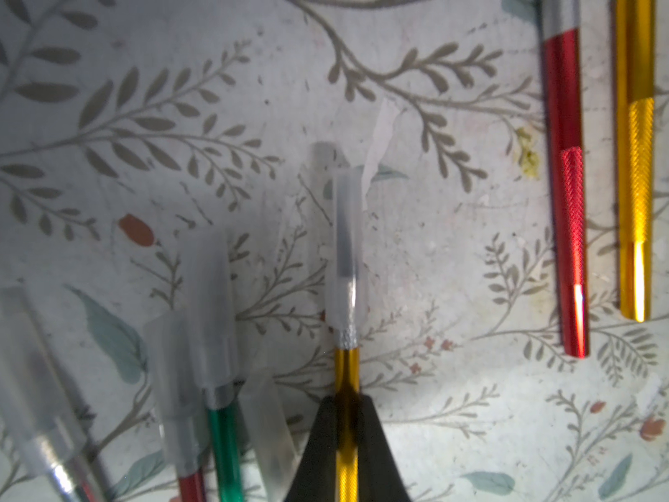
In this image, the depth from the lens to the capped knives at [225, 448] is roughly 0.086 m.
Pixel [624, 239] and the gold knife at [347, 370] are 0.099 m apart.
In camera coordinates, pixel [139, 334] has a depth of 0.084 m.
